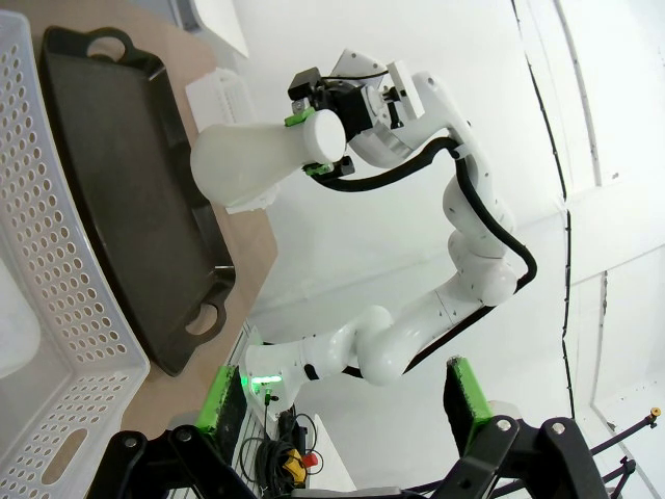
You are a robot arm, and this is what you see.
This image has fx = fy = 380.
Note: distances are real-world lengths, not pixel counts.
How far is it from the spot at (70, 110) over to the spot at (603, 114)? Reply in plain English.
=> It comes to 1631 millimetres.
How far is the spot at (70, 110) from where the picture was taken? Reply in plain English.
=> That's 322 millimetres.
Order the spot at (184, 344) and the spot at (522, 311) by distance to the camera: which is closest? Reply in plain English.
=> The spot at (184, 344) is closer to the camera.
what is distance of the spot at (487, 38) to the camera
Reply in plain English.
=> Roughly 1074 millimetres from the viewpoint.
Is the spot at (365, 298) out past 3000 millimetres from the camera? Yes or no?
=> no
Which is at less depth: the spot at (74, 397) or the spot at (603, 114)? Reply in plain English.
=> That would be the spot at (74, 397).
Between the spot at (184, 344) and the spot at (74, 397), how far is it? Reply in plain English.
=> 236 millimetres or so.
